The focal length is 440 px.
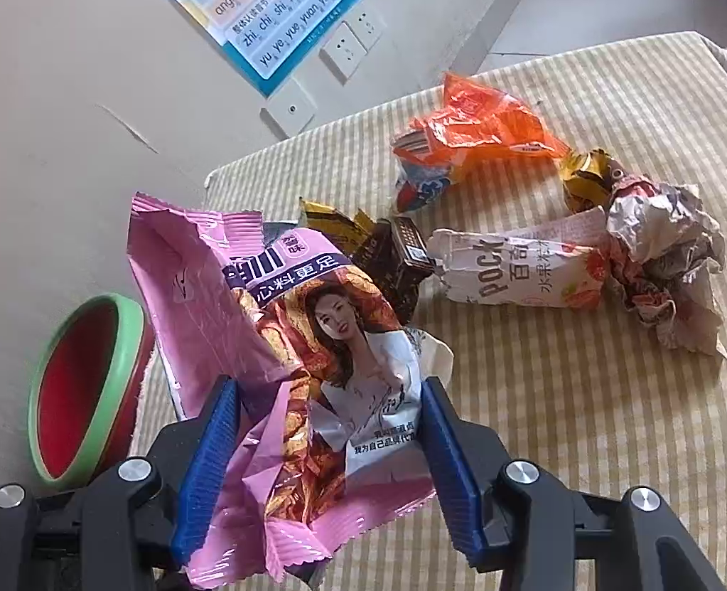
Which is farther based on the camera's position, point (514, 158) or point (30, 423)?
point (30, 423)

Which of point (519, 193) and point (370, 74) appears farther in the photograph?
point (370, 74)

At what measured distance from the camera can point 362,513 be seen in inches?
4.30

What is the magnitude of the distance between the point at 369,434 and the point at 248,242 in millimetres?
69

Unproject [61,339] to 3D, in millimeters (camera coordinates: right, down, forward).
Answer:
(-398, 62, 478)

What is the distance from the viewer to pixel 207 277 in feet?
0.416

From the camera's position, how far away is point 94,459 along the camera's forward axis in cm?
32.7

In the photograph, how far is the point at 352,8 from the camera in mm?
732

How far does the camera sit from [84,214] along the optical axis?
526 mm

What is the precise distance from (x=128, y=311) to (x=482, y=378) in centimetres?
35.7

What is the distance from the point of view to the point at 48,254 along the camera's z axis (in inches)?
19.75

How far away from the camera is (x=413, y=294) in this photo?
0.256 m

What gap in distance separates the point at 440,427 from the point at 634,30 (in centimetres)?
128.2

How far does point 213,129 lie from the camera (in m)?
0.631

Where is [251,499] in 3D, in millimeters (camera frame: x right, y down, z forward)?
(-27, 51, 97)

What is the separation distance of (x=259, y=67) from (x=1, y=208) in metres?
0.467

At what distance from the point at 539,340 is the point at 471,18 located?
1.112 m

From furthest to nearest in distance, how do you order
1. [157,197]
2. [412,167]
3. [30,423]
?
[157,197] → [30,423] → [412,167]

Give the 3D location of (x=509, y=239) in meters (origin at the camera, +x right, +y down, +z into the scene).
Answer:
(0.077, -0.029, 0.220)

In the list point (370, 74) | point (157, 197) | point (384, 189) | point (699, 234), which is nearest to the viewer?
point (699, 234)

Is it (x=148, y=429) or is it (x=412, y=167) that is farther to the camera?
(x=148, y=429)

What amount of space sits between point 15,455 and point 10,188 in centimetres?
44.2

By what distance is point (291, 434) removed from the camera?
0.104m
